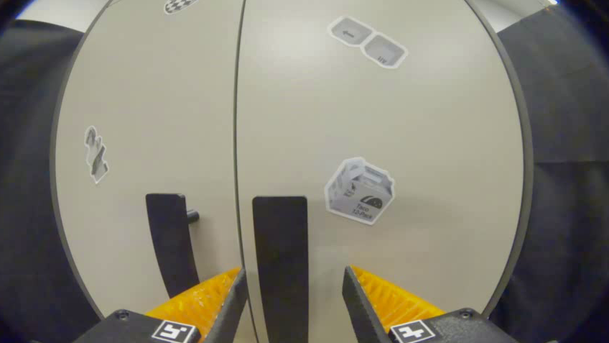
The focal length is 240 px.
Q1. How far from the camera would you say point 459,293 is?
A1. approx. 15.3 centimeters

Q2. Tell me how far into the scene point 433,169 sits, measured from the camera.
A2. approx. 15.3 centimeters

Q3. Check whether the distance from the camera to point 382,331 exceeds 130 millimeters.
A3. no

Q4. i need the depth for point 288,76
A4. approx. 15.8 centimeters

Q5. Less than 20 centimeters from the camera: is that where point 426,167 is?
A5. yes

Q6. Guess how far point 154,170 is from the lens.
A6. approx. 16.1 centimeters

